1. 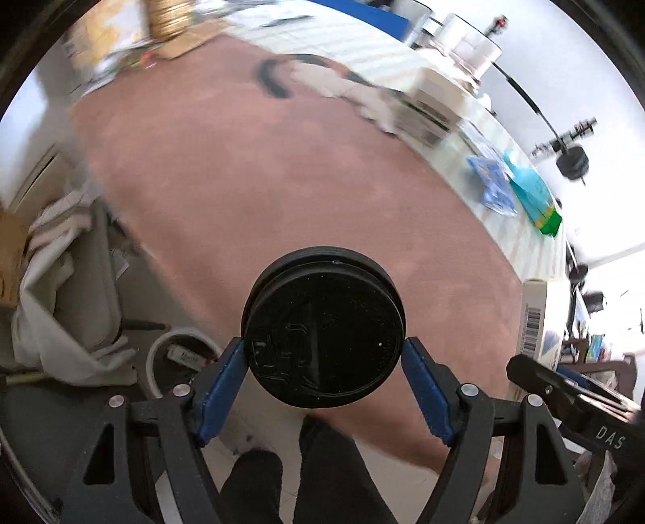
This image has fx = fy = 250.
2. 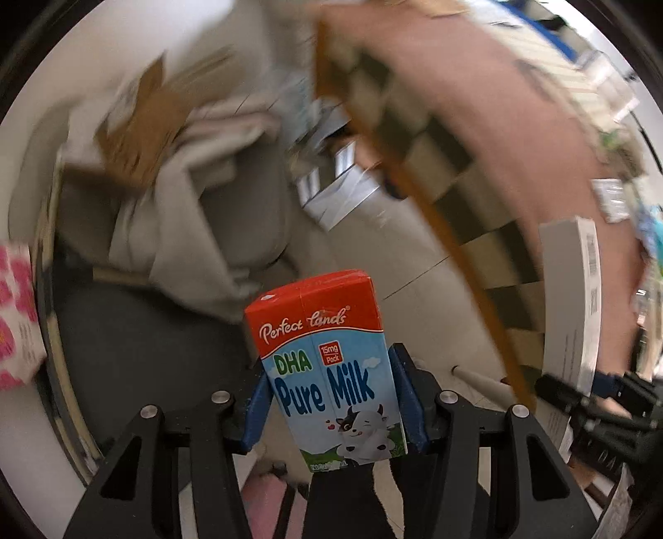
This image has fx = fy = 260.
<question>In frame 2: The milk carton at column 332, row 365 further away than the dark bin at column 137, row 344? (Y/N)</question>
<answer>N</answer>
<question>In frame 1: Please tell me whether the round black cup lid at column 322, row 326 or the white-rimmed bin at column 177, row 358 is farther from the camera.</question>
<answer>white-rimmed bin</answer>
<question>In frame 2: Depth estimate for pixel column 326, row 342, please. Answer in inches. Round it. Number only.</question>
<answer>4</answer>
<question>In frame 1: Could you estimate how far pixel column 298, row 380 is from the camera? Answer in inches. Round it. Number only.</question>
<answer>4</answer>
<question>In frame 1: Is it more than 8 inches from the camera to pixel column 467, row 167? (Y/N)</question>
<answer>Y</answer>
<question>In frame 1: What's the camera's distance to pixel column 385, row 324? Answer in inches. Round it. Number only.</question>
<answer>4</answer>
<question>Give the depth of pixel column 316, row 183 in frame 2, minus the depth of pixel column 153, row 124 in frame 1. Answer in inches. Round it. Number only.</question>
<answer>24</answer>
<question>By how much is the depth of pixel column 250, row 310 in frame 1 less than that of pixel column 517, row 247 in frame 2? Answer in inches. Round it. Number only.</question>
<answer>4</answer>
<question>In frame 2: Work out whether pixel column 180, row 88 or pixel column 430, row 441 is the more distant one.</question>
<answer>pixel column 180, row 88</answer>
